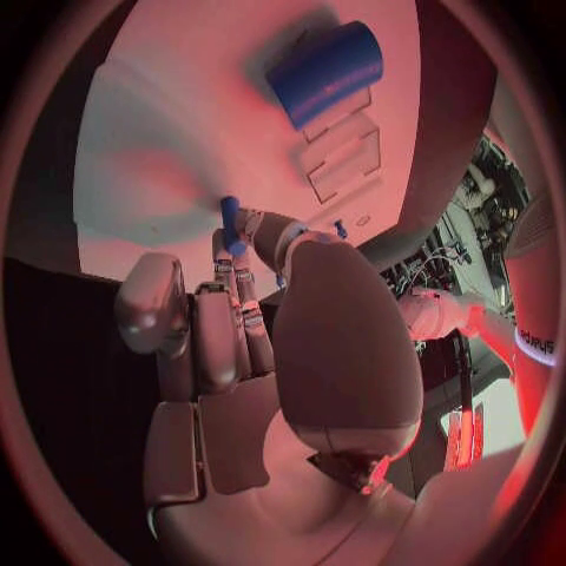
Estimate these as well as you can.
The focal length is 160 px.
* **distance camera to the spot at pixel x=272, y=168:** 12 cm
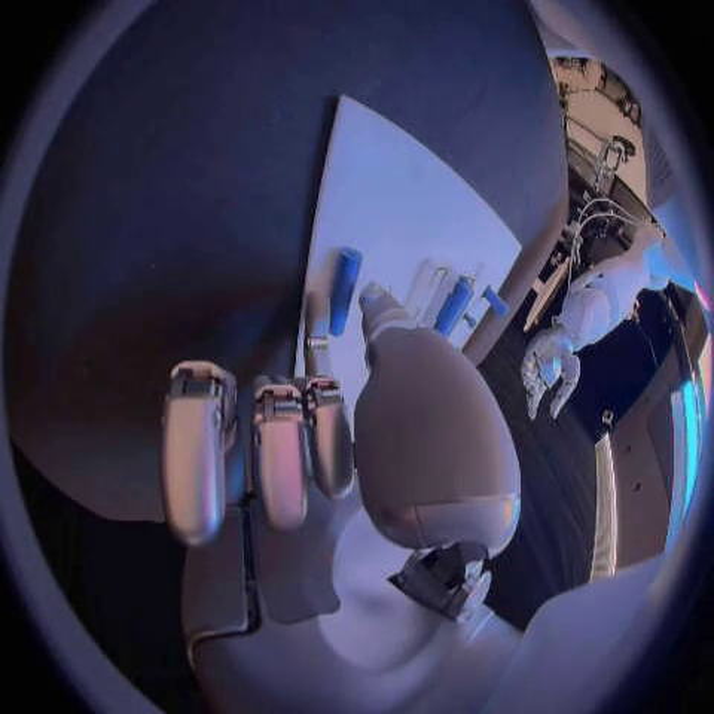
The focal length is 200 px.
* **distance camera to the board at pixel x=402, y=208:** 12 cm
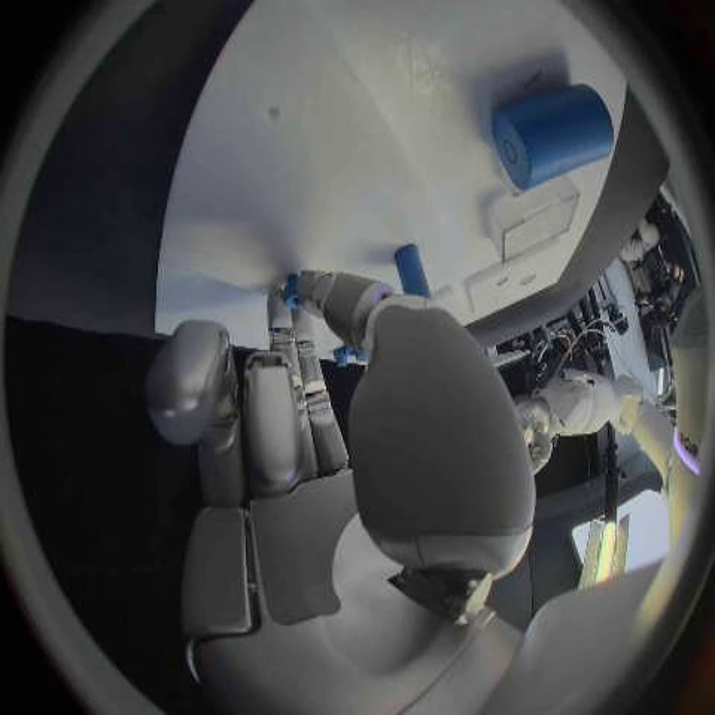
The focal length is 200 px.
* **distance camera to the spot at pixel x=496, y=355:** 132 cm
